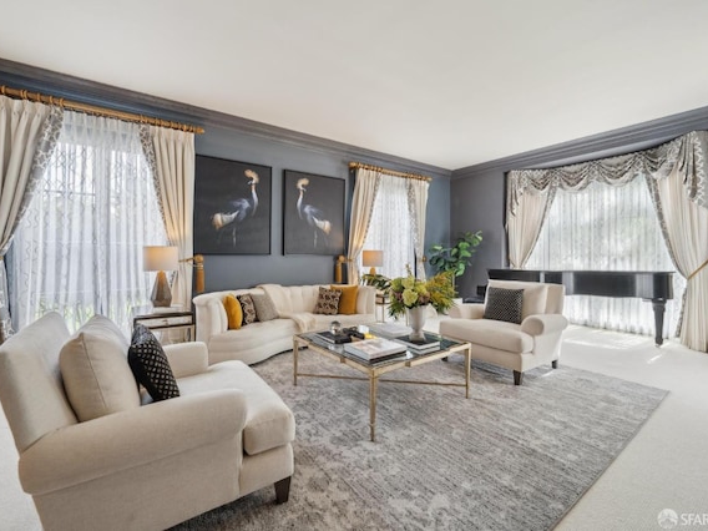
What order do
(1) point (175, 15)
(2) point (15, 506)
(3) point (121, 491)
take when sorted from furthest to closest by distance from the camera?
(1) point (175, 15) → (2) point (15, 506) → (3) point (121, 491)

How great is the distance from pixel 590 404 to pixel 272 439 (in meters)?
2.69

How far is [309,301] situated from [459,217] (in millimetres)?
4106

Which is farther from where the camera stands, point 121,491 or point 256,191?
point 256,191

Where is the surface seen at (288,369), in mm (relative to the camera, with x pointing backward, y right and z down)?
(-3521, -701, 1102)

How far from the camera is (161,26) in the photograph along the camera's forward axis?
2594 millimetres

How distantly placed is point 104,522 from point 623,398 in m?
3.72

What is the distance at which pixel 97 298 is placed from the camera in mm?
3515

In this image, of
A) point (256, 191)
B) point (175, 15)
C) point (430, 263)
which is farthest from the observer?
point (430, 263)

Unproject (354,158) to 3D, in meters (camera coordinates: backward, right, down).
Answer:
(-5.73, 0.00, -1.83)

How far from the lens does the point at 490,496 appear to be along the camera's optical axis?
1.75 m

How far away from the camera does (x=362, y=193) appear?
5.69 meters

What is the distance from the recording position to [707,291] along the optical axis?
14.5 ft

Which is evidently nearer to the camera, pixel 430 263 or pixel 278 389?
pixel 278 389

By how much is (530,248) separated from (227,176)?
17.7 feet

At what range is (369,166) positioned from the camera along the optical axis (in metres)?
5.77

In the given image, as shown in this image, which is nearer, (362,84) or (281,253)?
(362,84)

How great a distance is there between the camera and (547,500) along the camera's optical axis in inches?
68.5

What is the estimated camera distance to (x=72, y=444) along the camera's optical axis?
1.12 meters

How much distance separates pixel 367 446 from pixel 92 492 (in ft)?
4.81

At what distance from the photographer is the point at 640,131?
4.78 meters

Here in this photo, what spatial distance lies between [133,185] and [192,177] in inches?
25.1

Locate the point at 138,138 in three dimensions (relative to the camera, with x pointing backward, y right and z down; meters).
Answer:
(-3.73, -2.46, -1.45)
